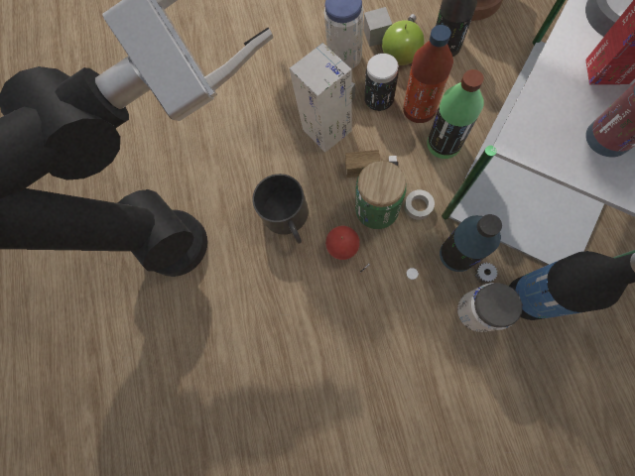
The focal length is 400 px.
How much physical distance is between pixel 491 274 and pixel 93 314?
2.387ft

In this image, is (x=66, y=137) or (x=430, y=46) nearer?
(x=66, y=137)

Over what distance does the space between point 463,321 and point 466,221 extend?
0.183 metres

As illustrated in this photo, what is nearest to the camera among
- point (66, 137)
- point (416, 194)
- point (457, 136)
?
point (66, 137)

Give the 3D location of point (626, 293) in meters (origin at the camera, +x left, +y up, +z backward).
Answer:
(-0.526, -0.094, -0.674)

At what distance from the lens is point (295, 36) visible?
34.54 inches

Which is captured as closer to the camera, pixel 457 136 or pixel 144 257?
pixel 144 257

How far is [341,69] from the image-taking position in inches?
24.58

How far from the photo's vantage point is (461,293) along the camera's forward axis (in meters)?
0.697

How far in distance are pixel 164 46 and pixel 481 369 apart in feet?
2.178

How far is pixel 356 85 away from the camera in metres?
0.830

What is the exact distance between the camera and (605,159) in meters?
0.479

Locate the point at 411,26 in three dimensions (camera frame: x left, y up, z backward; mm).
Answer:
(-182, 411, -768)

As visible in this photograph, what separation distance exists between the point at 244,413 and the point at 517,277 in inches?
20.81

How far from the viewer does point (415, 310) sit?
2.284 ft

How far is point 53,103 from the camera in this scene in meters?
0.453

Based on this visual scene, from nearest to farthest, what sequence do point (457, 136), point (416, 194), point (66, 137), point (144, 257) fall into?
point (66, 137)
point (144, 257)
point (457, 136)
point (416, 194)

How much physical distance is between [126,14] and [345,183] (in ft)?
1.466

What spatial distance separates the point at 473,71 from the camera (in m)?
0.592

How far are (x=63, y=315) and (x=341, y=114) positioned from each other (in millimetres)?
644

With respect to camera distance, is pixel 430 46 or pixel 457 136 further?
pixel 457 136

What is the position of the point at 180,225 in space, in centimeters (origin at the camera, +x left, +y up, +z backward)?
(22.5, 2.0, -64.8)

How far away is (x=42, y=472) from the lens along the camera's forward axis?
677mm
